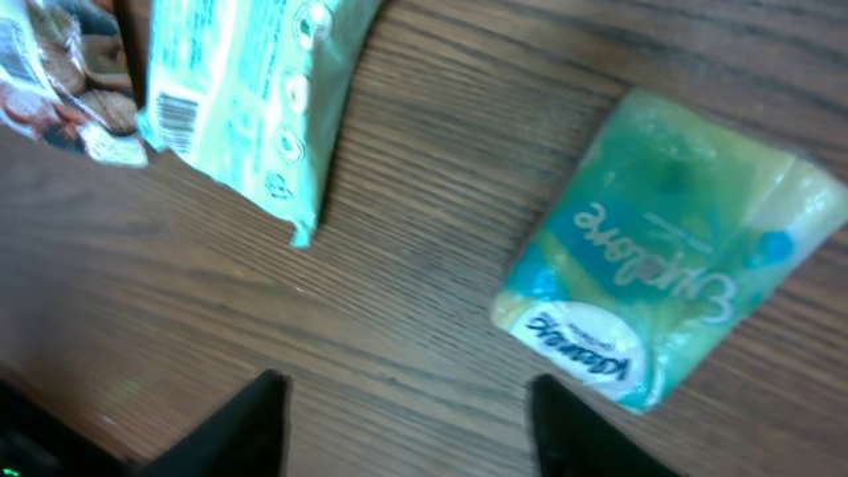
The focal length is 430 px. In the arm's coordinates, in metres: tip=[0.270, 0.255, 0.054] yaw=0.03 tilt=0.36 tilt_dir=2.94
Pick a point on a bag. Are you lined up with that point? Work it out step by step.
Bag: pixel (66, 85)
Where the gripper would land: (483, 279)
Gap right in the image: about -0.157 m
Gap up in the image: about 0.063 m
Image right, in the arm's axes = (cos(yaw), sin(yaw)) = (cos(0.03), sin(0.03)) = (1.000, 0.030)
Image up, in the arm's axes = (-sin(yaw), cos(yaw)) = (-0.030, 1.000)
Move = gap right * image right + gap up * image up = -0.157 * (1.000, 0.030) + 0.063 * (-0.030, 1.000) = (-0.159, 0.058) m
New position = tip + move = (0.270, 0.255) + (-0.159, 0.058) = (0.111, 0.313) m
Distance to move = sqrt((-0.159)^2 + 0.058^2) = 0.169 m
Lined up (within 0.02 m)? 0.169 >= 0.02, so no
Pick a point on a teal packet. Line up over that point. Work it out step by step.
Teal packet: pixel (696, 210)
Where the gripper would land: (483, 279)
Gap right in the image: about 0.052 m
Gap up in the image: about 0.039 m
Image right, in the arm's axes = (cos(yaw), sin(yaw)) = (cos(0.03), sin(0.03)) = (1.000, 0.030)
Image up, in the arm's axes = (-sin(yaw), cos(yaw)) = (-0.030, 1.000)
Move = gap right * image right + gap up * image up = 0.052 * (1.000, 0.030) + 0.039 * (-0.030, 1.000) = (0.051, 0.041) m
New position = tip + move = (0.270, 0.255) + (0.051, 0.041) = (0.321, 0.296) m
Distance to move = sqrt(0.051^2 + 0.041^2) = 0.065 m
Lined up already (within 0.02 m)? 0.065 >= 0.02, so no
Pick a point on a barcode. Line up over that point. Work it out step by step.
Barcode: pixel (175, 107)
Where the gripper would land: (483, 279)
Gap right in the image: about -0.104 m
Gap up in the image: about 0.056 m
Image right, in the arm's axes = (cos(yaw), sin(yaw)) = (cos(0.03), sin(0.03)) = (1.000, 0.030)
Image up, in the arm's axes = (-sin(yaw), cos(yaw)) = (-0.030, 1.000)
Move = gap right * image right + gap up * image up = -0.104 * (1.000, 0.030) + 0.056 * (-0.030, 1.000) = (-0.106, 0.053) m
New position = tip + move = (0.270, 0.255) + (-0.106, 0.053) = (0.164, 0.308) m
Distance to move = sqrt((-0.106)^2 + 0.053^2) = 0.119 m
Lined up already (within 0.02 m)? 0.119 >= 0.02, so no
